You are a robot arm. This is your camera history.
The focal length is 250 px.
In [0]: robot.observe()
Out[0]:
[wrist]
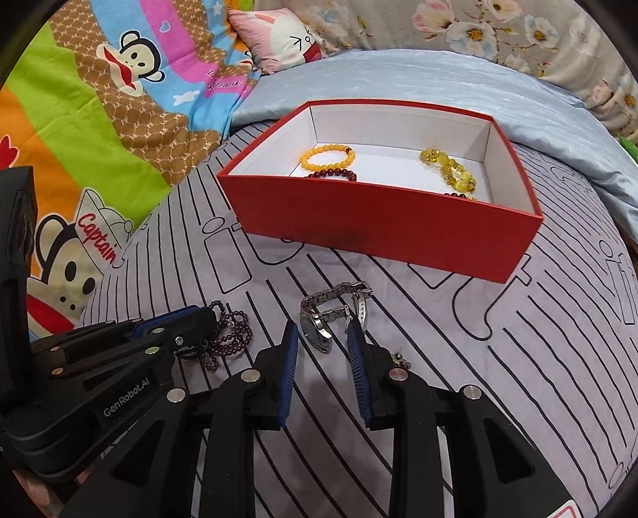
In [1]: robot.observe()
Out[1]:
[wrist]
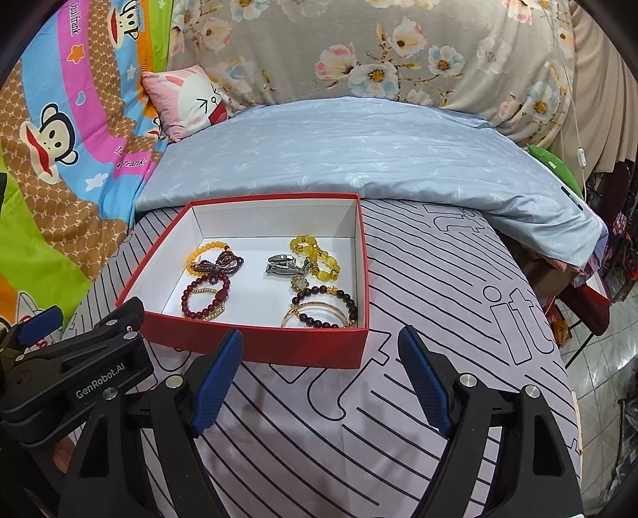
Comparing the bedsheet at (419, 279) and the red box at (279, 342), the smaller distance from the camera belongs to the red box.
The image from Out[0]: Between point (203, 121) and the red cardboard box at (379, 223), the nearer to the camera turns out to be the red cardboard box at (379, 223).
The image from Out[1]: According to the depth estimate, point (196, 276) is 288 mm from the camera.
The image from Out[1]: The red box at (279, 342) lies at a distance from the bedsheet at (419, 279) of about 175 mm.
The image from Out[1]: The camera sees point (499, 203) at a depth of 358 mm.
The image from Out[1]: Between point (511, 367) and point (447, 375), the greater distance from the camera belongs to point (511, 367).
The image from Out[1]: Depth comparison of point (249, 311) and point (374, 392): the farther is point (249, 311).
